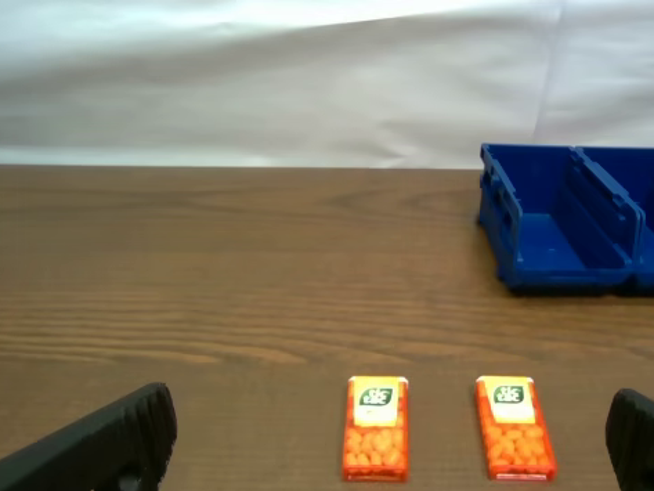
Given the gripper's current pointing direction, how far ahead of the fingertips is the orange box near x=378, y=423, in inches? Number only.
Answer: 4.7
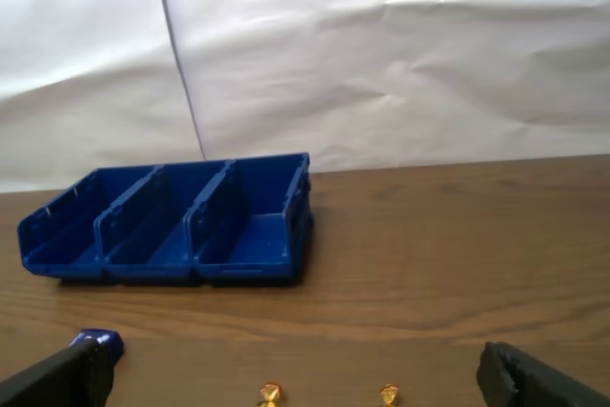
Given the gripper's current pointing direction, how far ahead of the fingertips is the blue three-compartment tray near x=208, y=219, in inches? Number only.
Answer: 11.3
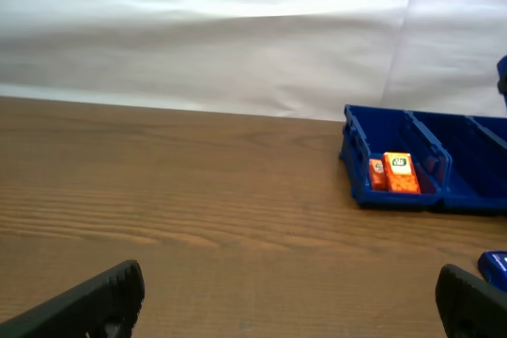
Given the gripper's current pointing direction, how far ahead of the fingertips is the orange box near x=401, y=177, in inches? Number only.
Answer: 10.9
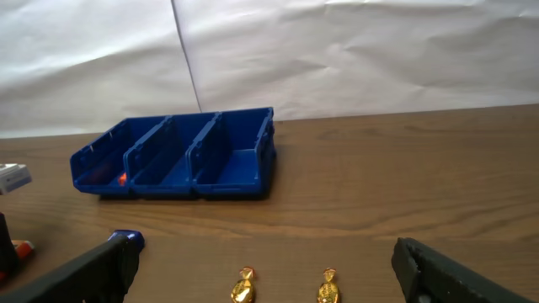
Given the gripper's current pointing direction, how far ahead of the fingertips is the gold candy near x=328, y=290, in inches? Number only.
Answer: 3.5
